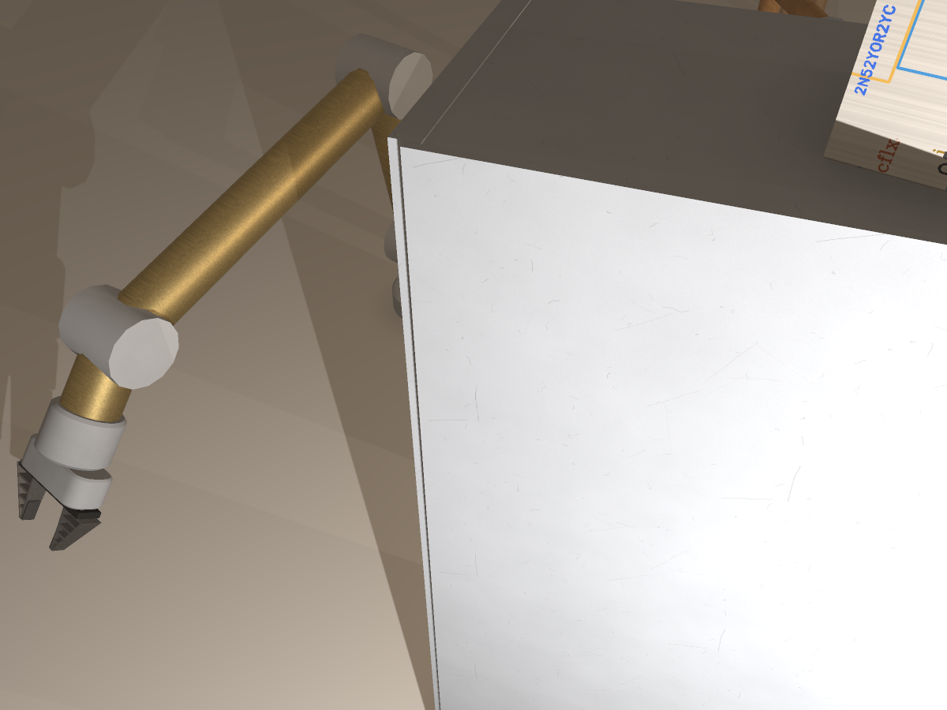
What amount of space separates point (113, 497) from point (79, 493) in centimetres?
18.8

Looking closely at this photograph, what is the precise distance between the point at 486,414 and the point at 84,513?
49.0 cm

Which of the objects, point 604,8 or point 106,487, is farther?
point 106,487

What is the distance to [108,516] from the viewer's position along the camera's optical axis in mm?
836

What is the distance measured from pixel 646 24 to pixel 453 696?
44.6cm

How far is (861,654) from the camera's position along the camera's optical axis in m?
0.367

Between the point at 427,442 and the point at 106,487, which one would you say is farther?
the point at 106,487

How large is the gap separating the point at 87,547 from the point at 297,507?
211 mm

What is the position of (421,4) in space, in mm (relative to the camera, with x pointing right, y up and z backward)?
(-118, 798, -1824)

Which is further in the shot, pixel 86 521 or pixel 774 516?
pixel 86 521

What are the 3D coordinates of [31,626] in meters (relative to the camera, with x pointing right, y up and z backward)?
(-0.412, -0.254, -0.748)

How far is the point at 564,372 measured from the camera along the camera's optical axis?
30.8cm

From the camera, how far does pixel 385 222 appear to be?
3.976 feet

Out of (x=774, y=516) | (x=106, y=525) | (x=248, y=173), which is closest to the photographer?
(x=774, y=516)

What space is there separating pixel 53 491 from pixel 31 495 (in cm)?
5.5

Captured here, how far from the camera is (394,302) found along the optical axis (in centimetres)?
105.1

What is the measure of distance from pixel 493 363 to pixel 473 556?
0.147 metres

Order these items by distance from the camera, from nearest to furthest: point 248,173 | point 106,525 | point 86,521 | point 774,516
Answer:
point 774,516
point 86,521
point 248,173
point 106,525

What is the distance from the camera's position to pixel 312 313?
1064 millimetres

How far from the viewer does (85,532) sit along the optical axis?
693 mm

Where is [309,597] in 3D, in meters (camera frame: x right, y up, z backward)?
(-0.157, -0.233, -0.769)

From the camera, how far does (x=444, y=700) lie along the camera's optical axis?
1.865 ft

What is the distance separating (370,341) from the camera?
3.361ft
